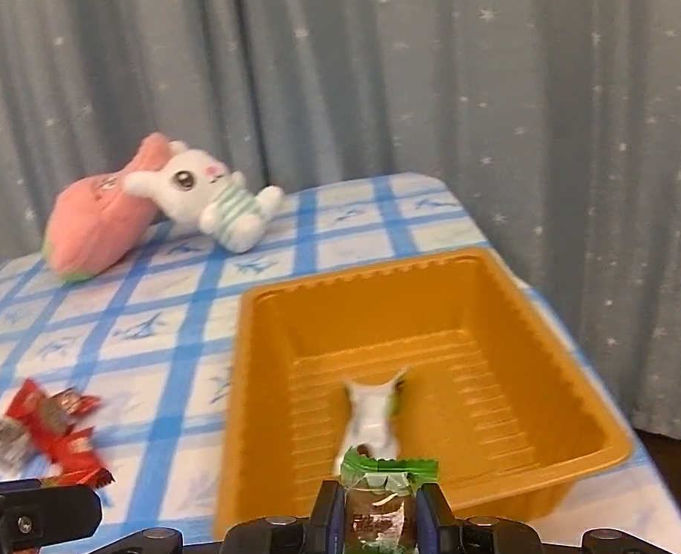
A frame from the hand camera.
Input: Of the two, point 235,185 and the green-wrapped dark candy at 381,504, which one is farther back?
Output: point 235,185
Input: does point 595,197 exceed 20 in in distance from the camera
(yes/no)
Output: yes
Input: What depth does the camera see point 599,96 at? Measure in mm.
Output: about 970 mm
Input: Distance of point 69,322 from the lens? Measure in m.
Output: about 0.637 m
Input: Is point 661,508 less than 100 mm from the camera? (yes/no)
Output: no
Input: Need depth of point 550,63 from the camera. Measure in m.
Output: about 0.890 m
